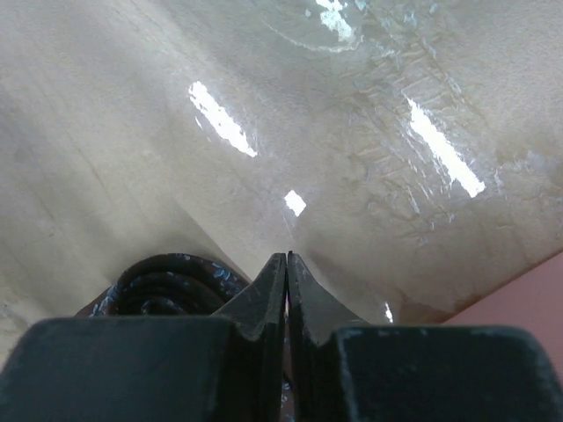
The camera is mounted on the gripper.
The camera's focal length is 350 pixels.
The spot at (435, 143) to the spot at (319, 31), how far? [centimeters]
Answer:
About 6.8 centimeters.
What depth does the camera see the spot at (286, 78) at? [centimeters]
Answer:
About 15.2 centimeters.
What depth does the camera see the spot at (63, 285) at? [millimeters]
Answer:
About 215 millimeters.
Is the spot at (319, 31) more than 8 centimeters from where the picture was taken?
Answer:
Yep.
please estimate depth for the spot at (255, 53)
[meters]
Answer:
About 0.152 meters.
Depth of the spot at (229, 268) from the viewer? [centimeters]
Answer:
About 18.5 centimeters.
